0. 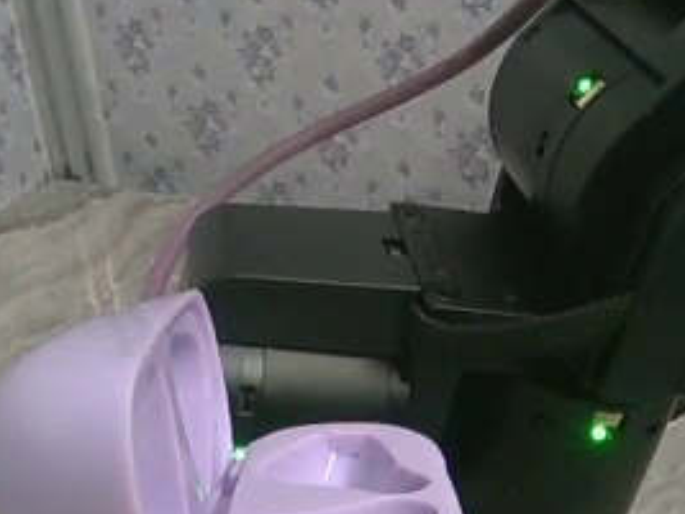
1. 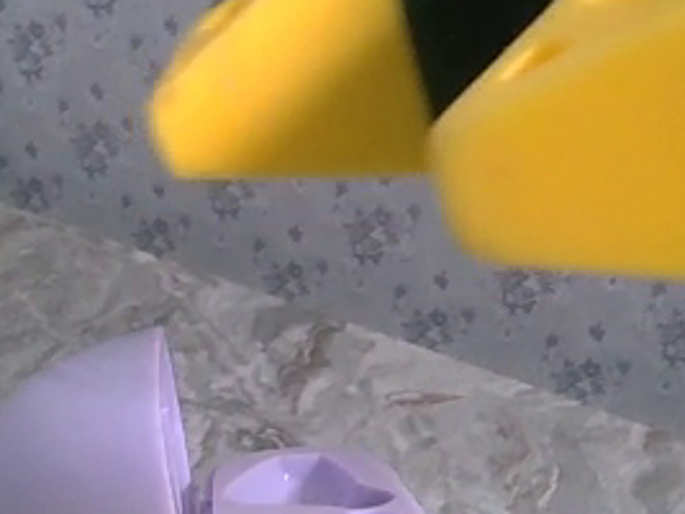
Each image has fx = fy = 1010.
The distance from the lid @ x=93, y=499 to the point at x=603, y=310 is 26.1 in.
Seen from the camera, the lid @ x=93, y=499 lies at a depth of 2.8 in.
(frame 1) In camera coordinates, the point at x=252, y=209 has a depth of 30.3 in.
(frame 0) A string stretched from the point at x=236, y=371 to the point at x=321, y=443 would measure 5.2 in.
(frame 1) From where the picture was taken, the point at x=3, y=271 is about 26.8 in away.
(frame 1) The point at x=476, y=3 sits 8.2 in from the camera.
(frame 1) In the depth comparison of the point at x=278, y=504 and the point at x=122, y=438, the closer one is the point at x=122, y=438.
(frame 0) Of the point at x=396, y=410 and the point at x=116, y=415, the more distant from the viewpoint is the point at x=396, y=410.
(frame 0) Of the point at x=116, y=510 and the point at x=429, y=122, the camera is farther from the point at x=429, y=122.
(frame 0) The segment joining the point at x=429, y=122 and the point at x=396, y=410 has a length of 22.0 in.
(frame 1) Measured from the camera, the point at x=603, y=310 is 27.6 in away.
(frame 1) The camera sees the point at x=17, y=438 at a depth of 2.9 in.
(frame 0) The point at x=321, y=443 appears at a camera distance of 3.7 in.
